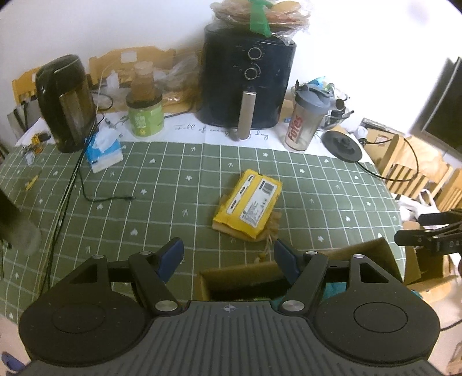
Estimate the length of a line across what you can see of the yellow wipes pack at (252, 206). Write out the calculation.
True span ≈ 9.0 cm
Edge pixels: (228, 196), (270, 214)
Span in the image = √((270 − 228)² + (214 − 196)²) = 46 px
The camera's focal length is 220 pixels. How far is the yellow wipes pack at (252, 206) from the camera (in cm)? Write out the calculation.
Depth = focal length × true span / span in the image = 220 × 9.0 / 46 = 43.0 cm
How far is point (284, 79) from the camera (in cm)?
51.0
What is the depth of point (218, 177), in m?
0.498
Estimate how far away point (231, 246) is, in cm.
39.8
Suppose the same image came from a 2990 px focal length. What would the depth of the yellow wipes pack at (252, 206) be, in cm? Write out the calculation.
Depth = focal length × true span / span in the image = 2990 × 9.0 / 46 = 585.0 cm
